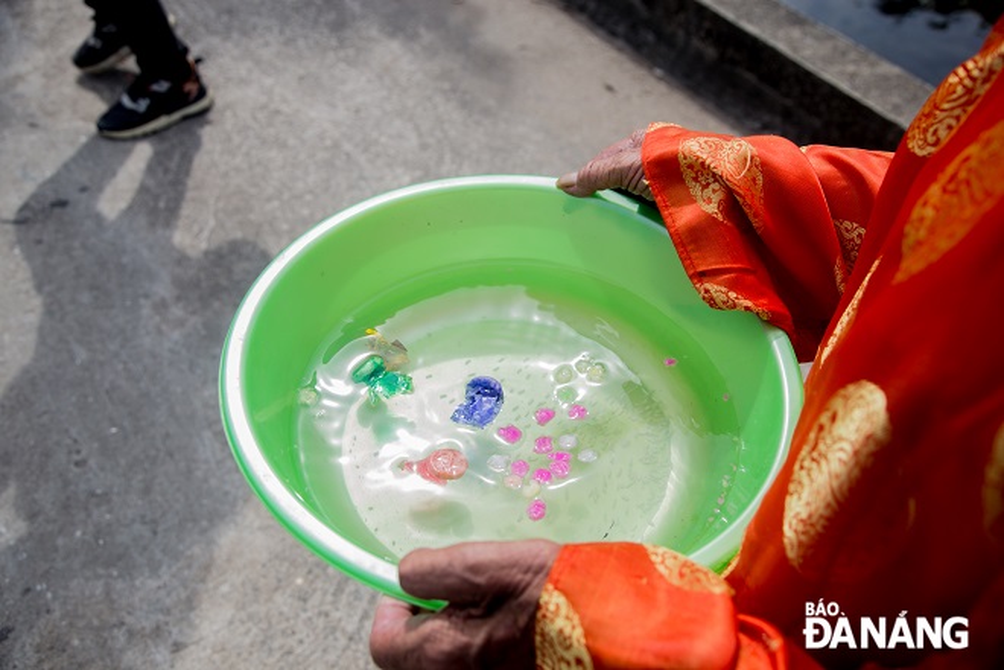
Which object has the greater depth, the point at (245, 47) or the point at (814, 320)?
the point at (245, 47)
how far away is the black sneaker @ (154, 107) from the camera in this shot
8.5 feet
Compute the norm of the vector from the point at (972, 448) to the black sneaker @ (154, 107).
6.6 feet
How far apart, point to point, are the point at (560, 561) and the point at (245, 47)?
6.5 feet
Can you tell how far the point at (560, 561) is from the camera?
3.9 feet
